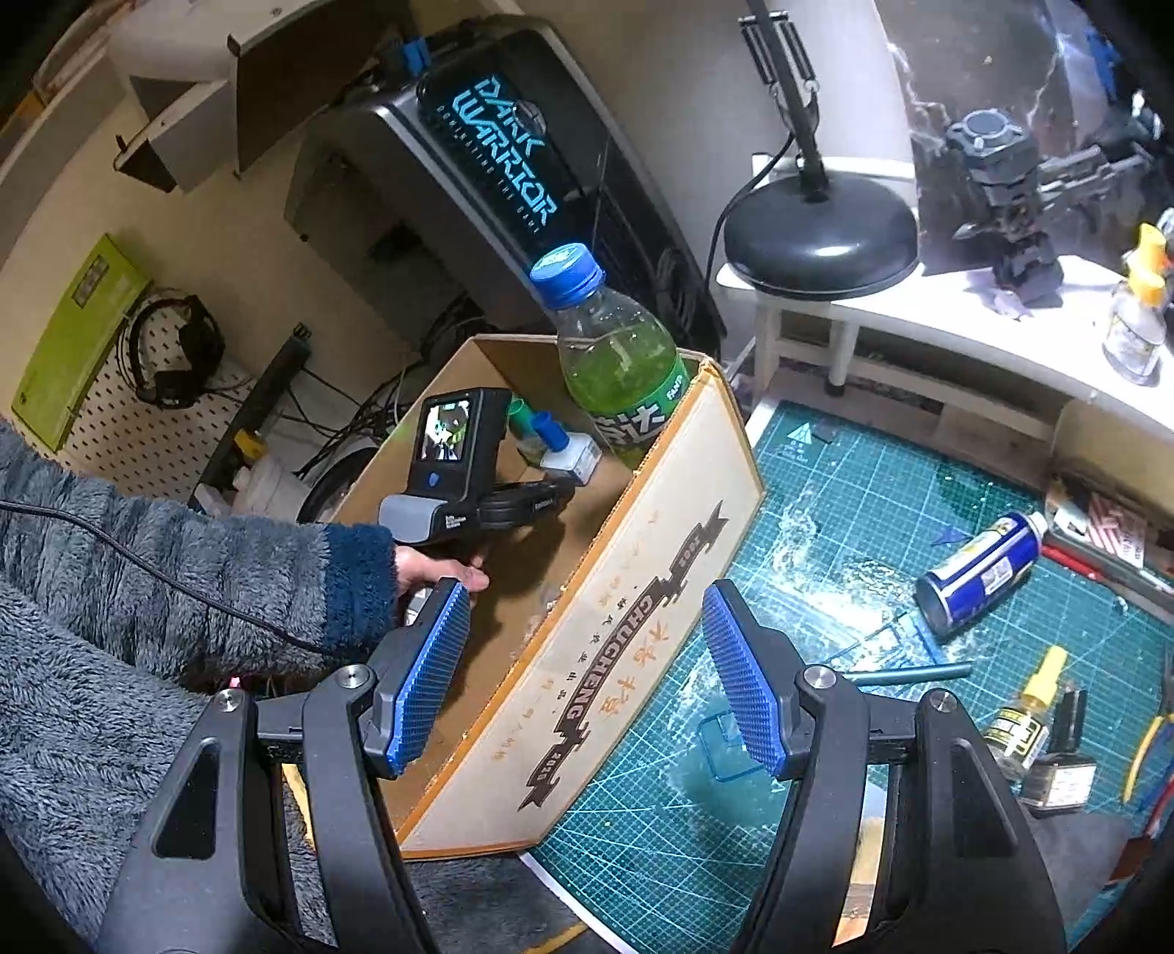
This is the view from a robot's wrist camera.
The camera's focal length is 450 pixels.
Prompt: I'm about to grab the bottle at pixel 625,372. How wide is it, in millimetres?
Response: around 55mm

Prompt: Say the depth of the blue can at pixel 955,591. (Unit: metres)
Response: around 0.20m

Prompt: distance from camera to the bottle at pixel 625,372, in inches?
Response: around 9in

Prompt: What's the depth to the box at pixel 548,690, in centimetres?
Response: around 22cm

